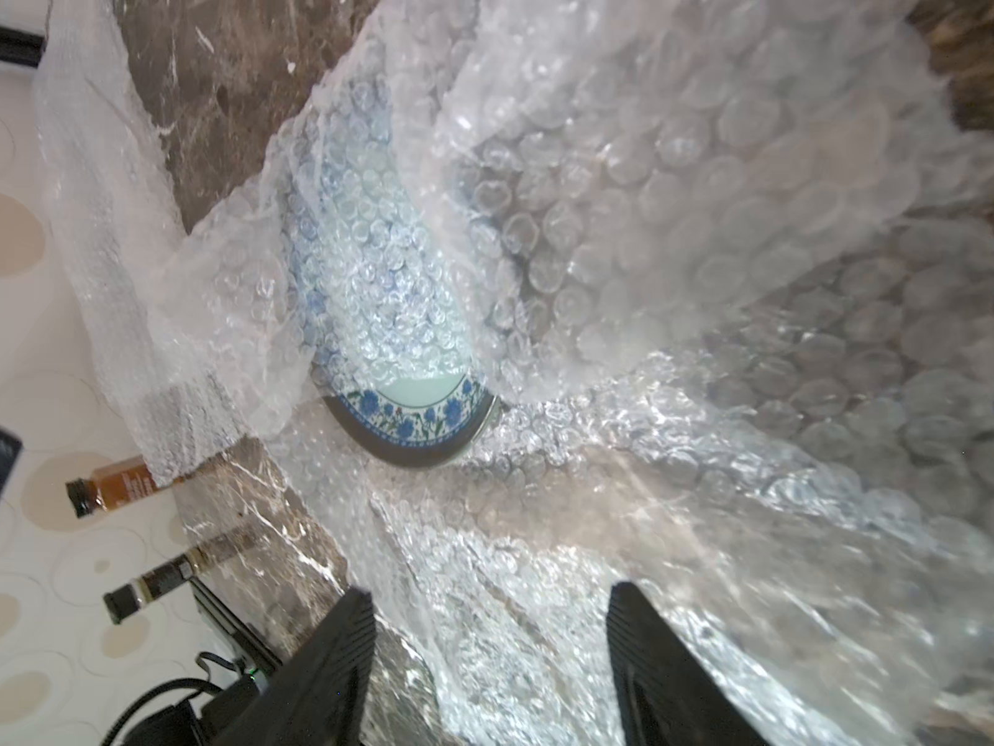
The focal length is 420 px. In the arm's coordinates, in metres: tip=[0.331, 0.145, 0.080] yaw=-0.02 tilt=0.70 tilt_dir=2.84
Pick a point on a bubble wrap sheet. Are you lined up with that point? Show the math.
Bubble wrap sheet: pixel (588, 198)
Spot straight below the gripper: (615, 480)
Gap right in the image ≈ 0.002 m
Gap up in the image ≈ 0.083 m
Image right, in the arm's axes = (cos(yaw), sin(yaw)) = (cos(-0.02), sin(-0.02)) = (1.000, -0.020)
Image up, in the arm's axes = (-sin(yaw), cos(yaw)) = (0.020, 1.000)
Move = gap right × image right + gap up × image up = 0.002 × (1.000, -0.020) + 0.083 × (0.020, 1.000) = (0.004, 0.083) m
New position = tip + move = (0.331, 0.145) + (0.004, 0.083) = (0.335, 0.228) m
Length of the move = √(0.004² + 0.083²) = 0.083 m
Lined up (within 0.02 m)? 0.083 ≥ 0.02, so no
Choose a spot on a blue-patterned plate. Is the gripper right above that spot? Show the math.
Blue-patterned plate: pixel (414, 421)
Spot straight below the gripper: (615, 480)
Gap right in the image ≈ -0.097 m
Gap up in the image ≈ -0.003 m
Image right, in the arm's axes = (cos(yaw), sin(yaw)) = (cos(-0.02), sin(-0.02)) = (1.000, -0.020)
Image up, in the arm's axes = (-sin(yaw), cos(yaw)) = (0.020, 1.000)
Move = gap right × image right + gap up × image up = -0.097 × (1.000, -0.020) + (-0.003) × (0.020, 1.000) = (-0.097, -0.001) m
New position = tip + move = (0.331, 0.145) + (-0.097, -0.001) = (0.234, 0.144) m
Length of the move = √((-0.097)² + (-0.001)²) = 0.097 m
Lined up (within 0.02 m)? 0.097 ≥ 0.02, so no
